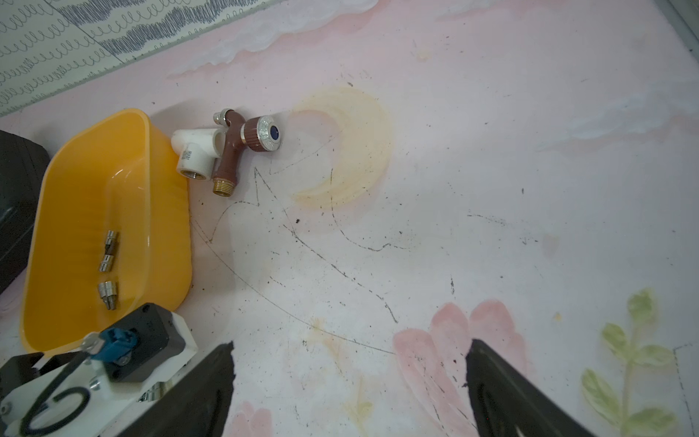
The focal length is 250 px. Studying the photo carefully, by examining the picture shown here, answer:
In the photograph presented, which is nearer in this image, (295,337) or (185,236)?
(295,337)

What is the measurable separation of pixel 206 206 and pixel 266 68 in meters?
0.20

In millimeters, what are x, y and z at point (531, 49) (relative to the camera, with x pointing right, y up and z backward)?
(193, 168, -261)

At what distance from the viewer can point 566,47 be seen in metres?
0.25

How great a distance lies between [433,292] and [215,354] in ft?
0.61

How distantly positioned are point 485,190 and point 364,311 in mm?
157

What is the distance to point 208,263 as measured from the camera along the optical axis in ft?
0.95

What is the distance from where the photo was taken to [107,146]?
1.080ft

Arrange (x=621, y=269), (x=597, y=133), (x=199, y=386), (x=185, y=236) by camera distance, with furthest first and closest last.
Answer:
(x=185, y=236), (x=597, y=133), (x=621, y=269), (x=199, y=386)

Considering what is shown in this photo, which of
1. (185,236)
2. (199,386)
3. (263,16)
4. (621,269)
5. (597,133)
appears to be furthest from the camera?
(263,16)

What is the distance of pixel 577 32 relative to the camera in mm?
254

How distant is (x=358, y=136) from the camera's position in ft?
0.94

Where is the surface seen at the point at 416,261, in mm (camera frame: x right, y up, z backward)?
(63, -37, -236)

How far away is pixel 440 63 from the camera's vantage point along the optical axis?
28.4 centimetres

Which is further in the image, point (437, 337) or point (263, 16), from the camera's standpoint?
point (263, 16)

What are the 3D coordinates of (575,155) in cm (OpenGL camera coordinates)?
(20.5, 5.3, -22.5)

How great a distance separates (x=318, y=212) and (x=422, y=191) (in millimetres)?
112

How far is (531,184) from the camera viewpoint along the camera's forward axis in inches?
8.98

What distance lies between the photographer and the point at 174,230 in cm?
27.2

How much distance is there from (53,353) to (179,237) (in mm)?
137

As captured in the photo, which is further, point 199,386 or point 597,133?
point 597,133

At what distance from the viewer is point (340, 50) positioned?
1.067 ft

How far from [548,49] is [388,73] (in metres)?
0.17
